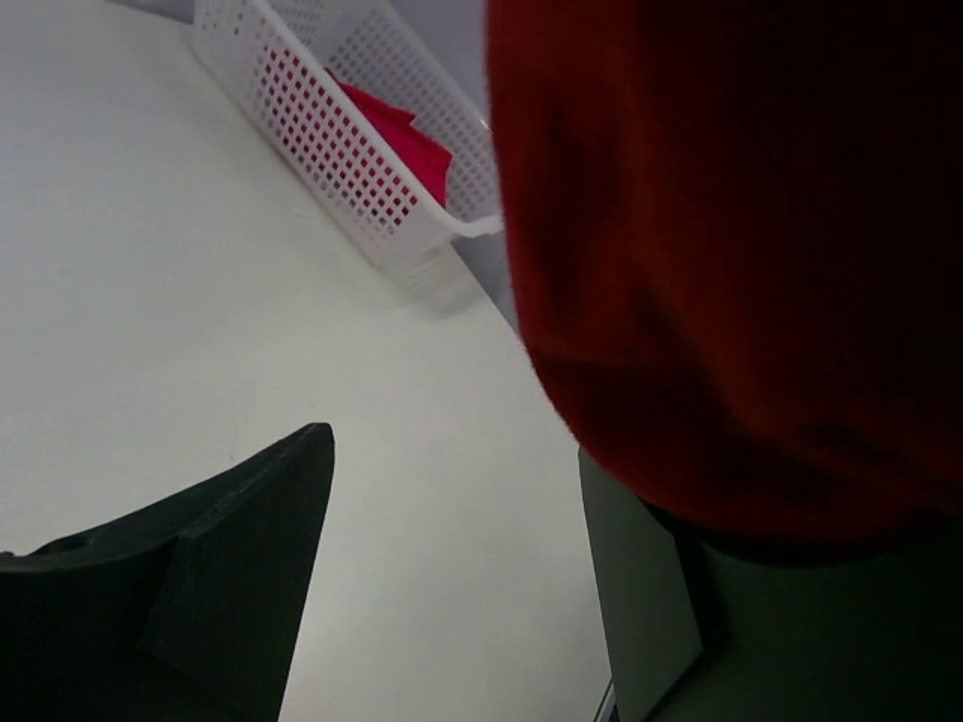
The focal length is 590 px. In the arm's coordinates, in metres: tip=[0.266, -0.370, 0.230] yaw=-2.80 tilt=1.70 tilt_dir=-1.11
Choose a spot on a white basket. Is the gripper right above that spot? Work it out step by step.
White basket: at (324, 143)
Going straight down, the gripper lands at: (137, 683)
Gap right in the image: about -0.048 m (as if seen from straight overhead; perspective puts the point's pixel right of the landing spot)
Gap up in the image: about 0.401 m
Image right, in the arm's axes = (cos(yaw), sin(yaw)) = (cos(-2.80), sin(-2.80)) = (-0.942, -0.335)
Image up, in the arm's axes = (-sin(yaw), cos(yaw)) = (0.335, -0.942)
Move = gap right * image right + gap up * image up = -0.048 * (-0.942, -0.335) + 0.401 * (0.335, -0.942) = (0.180, -0.362) m
Goal = tip + move = (0.266, -0.370) + (0.180, -0.362) = (0.446, -0.732) m
Distance to move = sqrt(0.180^2 + (-0.362)^2) = 0.404 m
Lined up (within 0.02 m)? 0.404 >= 0.02, so no
